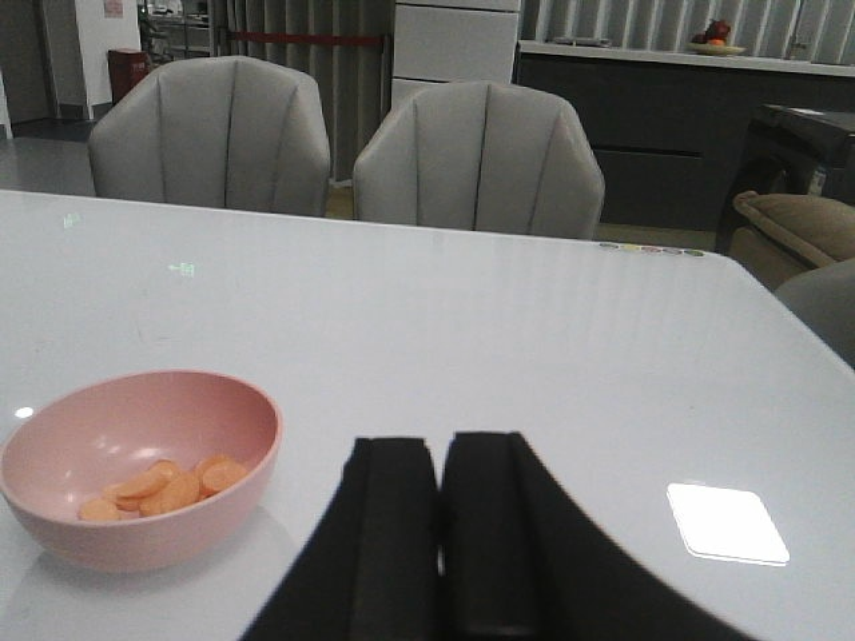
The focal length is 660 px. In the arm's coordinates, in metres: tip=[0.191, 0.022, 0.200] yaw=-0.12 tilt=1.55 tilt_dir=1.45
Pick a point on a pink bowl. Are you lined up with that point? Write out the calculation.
Pink bowl: pixel (96, 437)
Spot straight below the gripper: (440, 485)
Error right in the image: about -0.187 m
Error up in the image: about 0.221 m
Image right, in the arm's axes = (cos(yaw), sin(yaw)) = (cos(-0.12), sin(-0.12)) = (0.993, -0.120)
Image up, in the arm's axes = (-sin(yaw), cos(yaw)) = (0.120, 0.993)
Move = error right * image right + error up * image up = -0.187 * (0.993, -0.120) + 0.221 * (0.120, 0.993) = (-0.159, 0.242) m
Goal = tip + move = (0.191, 0.022) + (-0.159, 0.242) = (0.032, 0.264) m
Length of the move = sqrt((-0.159)^2 + 0.242^2) = 0.290 m
Lined up (within 0.02 m)? 0.290 >= 0.02, so no
